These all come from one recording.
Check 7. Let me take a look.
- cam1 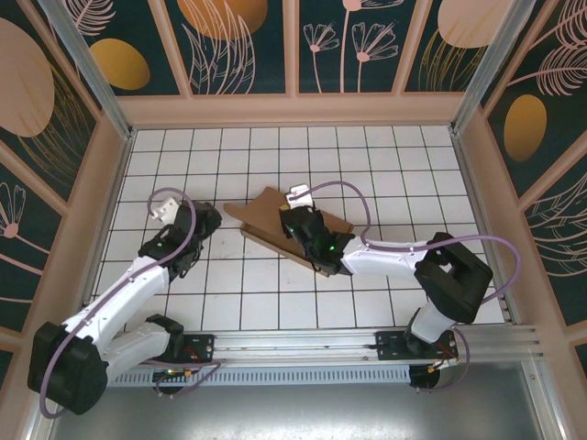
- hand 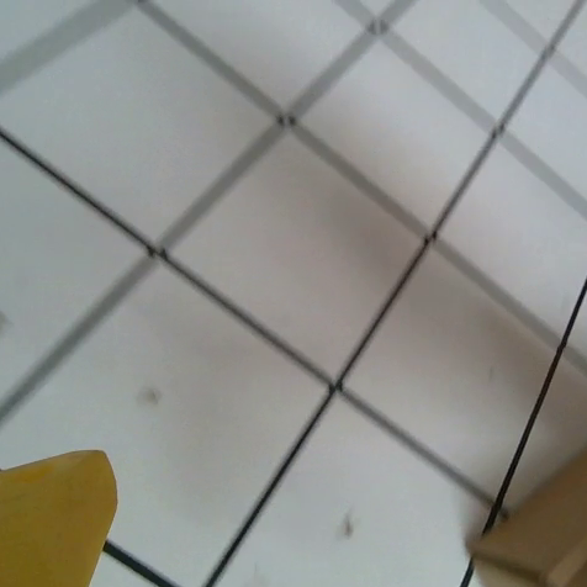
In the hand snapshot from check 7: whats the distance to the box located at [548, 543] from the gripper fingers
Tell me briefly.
About 150 mm straight-line.
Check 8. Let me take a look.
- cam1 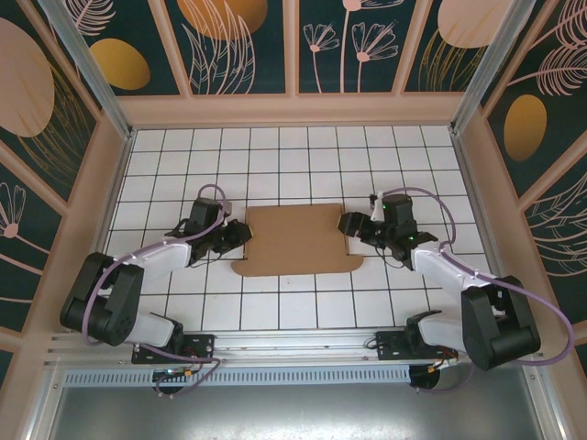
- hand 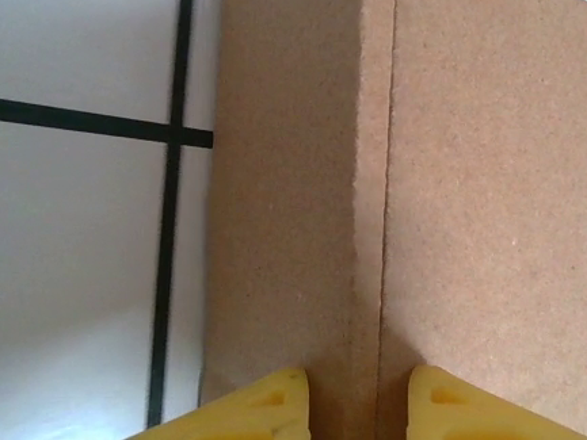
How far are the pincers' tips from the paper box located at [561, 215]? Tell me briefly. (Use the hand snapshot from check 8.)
62 mm.
